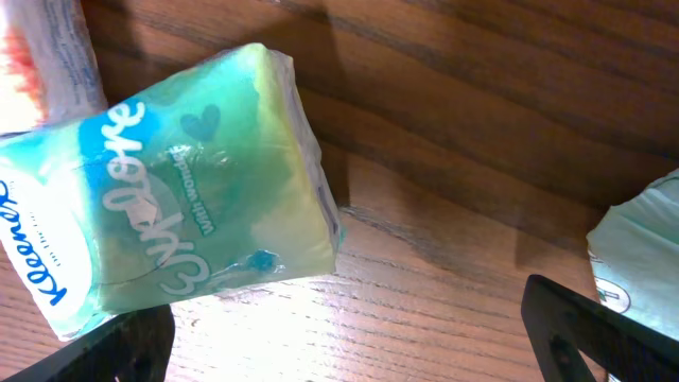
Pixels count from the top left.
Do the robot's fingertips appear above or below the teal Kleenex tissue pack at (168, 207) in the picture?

below

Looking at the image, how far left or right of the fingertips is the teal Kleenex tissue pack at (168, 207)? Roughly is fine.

3 cm left

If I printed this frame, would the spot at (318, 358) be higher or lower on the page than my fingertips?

lower

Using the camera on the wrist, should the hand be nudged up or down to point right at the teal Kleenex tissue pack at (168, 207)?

up

